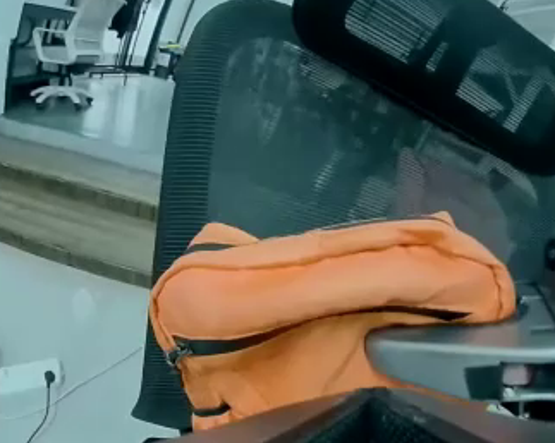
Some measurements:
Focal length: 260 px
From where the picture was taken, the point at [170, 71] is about 465 cm away.
